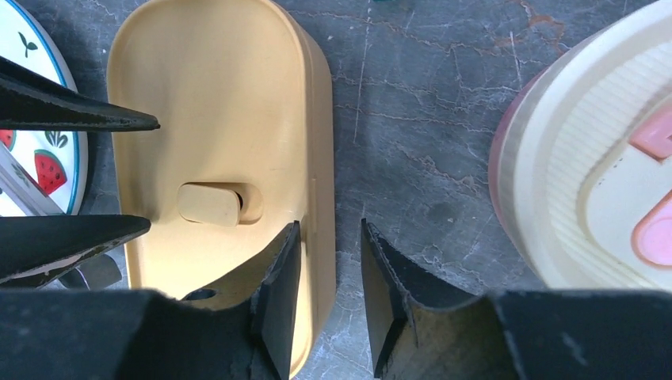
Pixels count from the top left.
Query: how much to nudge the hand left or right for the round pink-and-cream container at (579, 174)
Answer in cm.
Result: Right by 8.4 cm.
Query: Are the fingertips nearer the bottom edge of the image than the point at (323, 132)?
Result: Yes.
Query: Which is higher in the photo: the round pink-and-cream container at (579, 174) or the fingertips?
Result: The round pink-and-cream container at (579, 174).
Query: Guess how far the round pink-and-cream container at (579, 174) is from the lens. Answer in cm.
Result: Approximately 11.5 cm.
